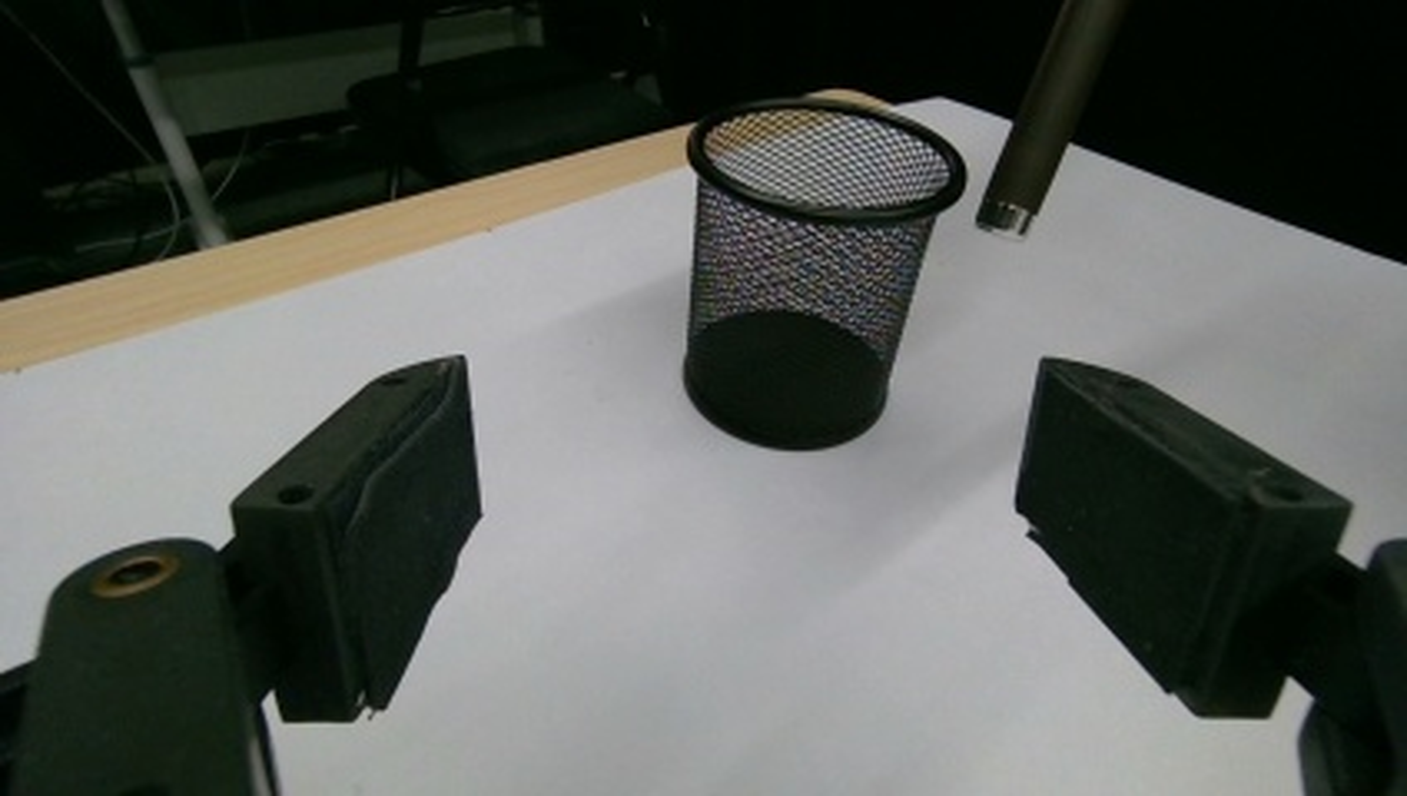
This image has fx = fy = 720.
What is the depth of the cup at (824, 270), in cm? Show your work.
Physical span ≈ 12.7 cm
Edges: (822, 446), (827, 101)
Apparent span = √((827 - 822)² + (446 - 101)²) = 345 px
Depth = focal length · physical span / apparent span = 720 · 12.7 / 345 = 26.5 cm
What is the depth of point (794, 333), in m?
0.24
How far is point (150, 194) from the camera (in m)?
1.61
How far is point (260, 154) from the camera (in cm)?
175.4
